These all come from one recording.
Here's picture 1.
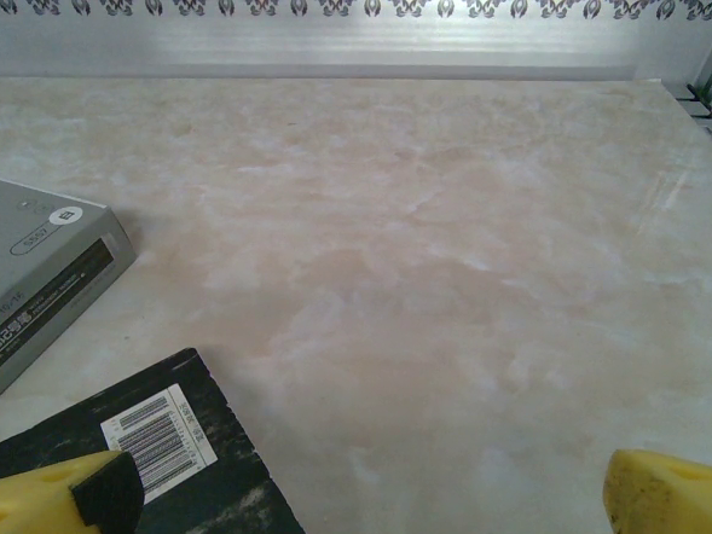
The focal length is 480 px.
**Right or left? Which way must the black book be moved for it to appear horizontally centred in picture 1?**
right

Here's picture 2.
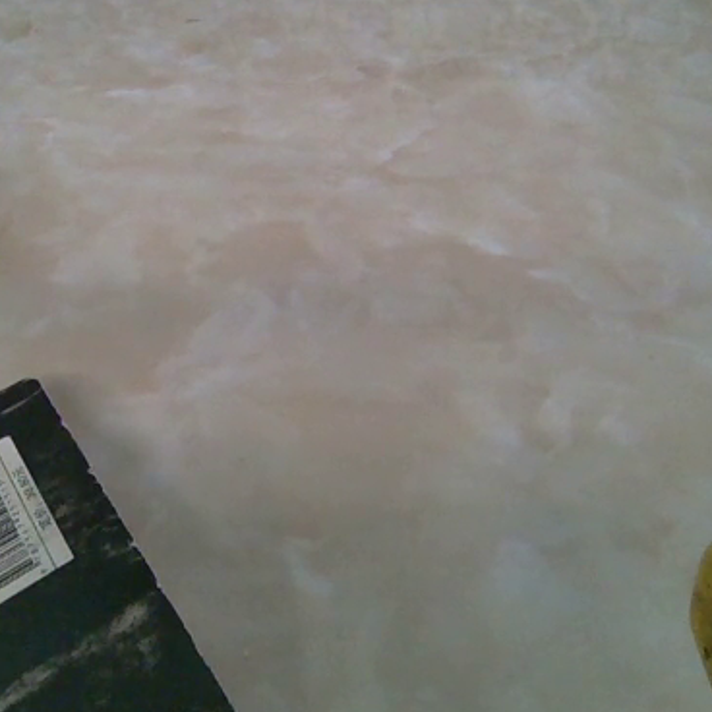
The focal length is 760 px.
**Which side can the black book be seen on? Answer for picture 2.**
left

